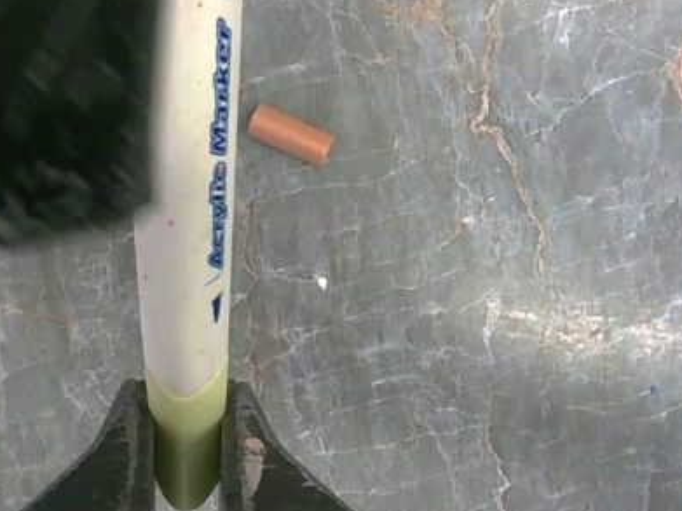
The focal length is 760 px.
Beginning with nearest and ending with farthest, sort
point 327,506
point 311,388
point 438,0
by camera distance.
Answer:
point 327,506 < point 438,0 < point 311,388

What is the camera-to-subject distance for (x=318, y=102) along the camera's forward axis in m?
0.29

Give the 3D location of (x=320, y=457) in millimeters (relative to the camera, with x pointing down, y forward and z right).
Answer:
(83, 306, -9)

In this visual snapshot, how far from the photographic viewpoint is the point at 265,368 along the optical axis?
0.30 metres

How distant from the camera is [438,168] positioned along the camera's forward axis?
290 millimetres

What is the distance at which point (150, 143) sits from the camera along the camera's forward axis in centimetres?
5.3

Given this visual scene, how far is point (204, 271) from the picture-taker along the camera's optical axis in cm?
9.6

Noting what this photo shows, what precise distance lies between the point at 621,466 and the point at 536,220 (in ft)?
0.33

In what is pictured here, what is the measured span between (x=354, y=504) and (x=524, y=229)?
0.13 m

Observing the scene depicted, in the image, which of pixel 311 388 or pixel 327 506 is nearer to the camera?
pixel 327 506

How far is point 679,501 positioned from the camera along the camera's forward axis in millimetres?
309

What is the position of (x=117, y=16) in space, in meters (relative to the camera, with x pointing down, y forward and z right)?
(-0.015, 0.045, -0.014)

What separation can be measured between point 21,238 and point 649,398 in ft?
0.96

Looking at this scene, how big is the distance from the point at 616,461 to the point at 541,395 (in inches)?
1.52

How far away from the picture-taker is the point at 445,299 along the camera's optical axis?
0.30 metres

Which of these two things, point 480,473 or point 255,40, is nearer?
point 255,40

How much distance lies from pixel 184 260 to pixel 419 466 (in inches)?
9.24

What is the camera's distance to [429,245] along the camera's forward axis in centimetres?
29.4

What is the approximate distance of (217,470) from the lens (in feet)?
0.31

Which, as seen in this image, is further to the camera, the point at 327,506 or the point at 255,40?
the point at 255,40

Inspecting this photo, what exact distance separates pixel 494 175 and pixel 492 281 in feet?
0.13

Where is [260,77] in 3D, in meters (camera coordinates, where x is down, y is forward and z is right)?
(-0.066, 0.285, -0.031)

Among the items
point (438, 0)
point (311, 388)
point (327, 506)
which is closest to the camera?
point (327, 506)
